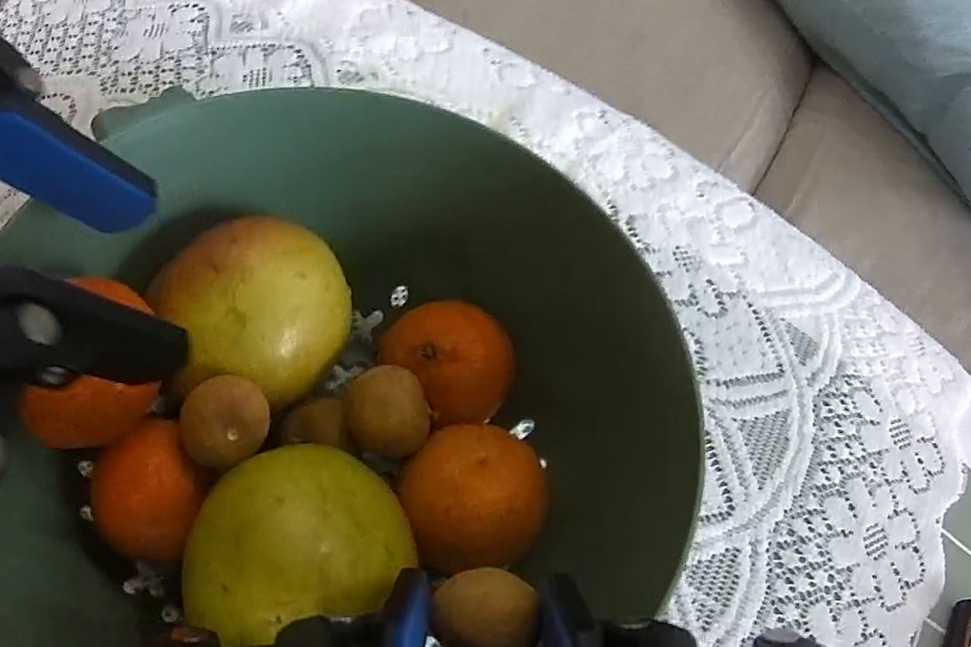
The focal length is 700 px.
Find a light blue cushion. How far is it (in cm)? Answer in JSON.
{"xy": [925, 31], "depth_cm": 35.4}
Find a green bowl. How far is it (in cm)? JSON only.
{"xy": [423, 202], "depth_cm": 22.0}
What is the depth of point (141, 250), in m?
0.201
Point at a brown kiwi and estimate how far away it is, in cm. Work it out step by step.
Pixel: (387, 410)
Endpoints: (388, 365), (388, 456)
Size in pixels = 456 - 365 = 91 px
Physical size ≈ 2.7 cm
Depth = focal length * physical size / size in pixels = 700 * 2.7 / 91 = 20.8 cm
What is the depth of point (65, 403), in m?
0.153
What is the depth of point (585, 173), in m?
0.319
